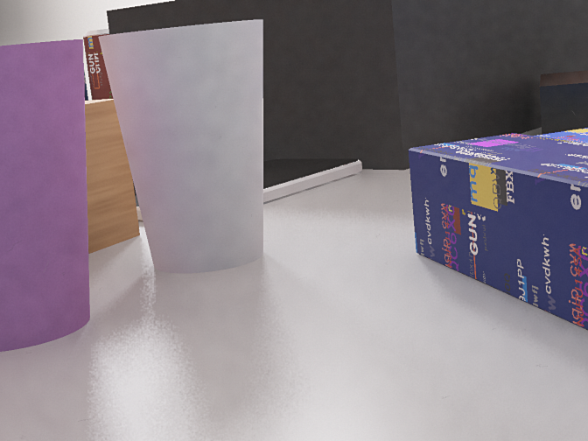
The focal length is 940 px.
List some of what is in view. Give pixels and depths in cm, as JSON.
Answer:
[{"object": "block", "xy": [576, 101], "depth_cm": 58.7}]

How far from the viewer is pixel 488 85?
0.649m

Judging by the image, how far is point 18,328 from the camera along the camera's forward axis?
29.2 centimetres

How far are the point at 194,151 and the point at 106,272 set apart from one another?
6.9cm

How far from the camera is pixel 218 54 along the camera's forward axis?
34.8 cm

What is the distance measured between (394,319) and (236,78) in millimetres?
120

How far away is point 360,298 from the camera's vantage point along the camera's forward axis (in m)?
0.312

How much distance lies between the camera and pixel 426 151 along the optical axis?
34.2cm

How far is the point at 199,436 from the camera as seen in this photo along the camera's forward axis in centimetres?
21.5

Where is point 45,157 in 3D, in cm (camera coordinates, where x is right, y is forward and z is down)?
(-7.6, 28.5, -1.9)

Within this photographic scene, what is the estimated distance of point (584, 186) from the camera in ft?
0.822

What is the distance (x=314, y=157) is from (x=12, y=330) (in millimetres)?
350

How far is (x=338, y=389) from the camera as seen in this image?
9.26 inches

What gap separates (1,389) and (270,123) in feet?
1.309

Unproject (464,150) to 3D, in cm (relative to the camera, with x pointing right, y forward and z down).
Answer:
(6.0, 33.3, -2.5)
